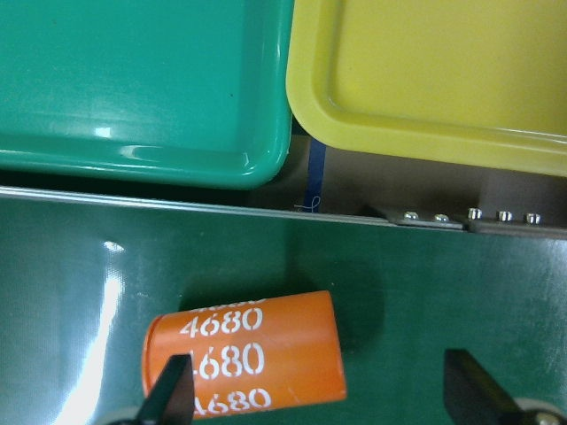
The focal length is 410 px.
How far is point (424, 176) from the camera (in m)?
0.259
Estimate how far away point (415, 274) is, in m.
0.195
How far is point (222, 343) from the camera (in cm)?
17.0
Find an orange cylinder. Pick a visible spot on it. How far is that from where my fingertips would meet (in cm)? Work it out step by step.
Where the fingertips would meet: at (315, 360), depth ≈ 16.0 cm
Orange cylinder: at (267, 354), depth ≈ 16.6 cm
Forward = object depth − fingertip depth = 16.6 − 16.0 = 0.6 cm
Right of the fingertips ≈ -1.9 cm
Down from the fingertips ≈ 0.0 cm
Distance = √(forward² + right² + down²) = √(0.6² + (-1.9)² + 0.0²) = 2.0 cm
